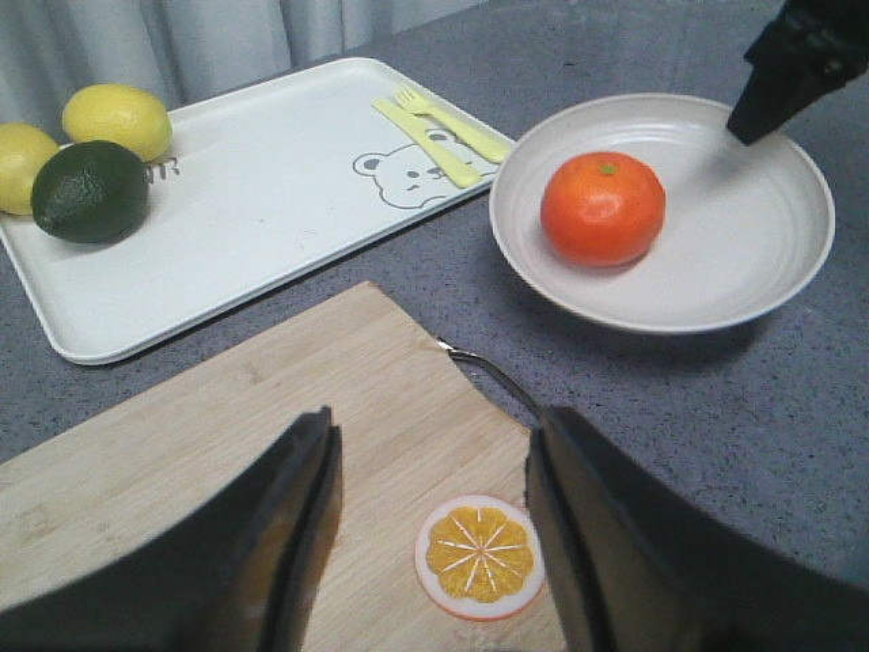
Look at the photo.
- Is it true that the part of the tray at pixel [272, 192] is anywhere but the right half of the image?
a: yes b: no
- a
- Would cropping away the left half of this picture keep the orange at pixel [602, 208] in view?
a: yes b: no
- a
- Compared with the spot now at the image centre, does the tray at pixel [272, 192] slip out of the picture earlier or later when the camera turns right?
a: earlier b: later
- a
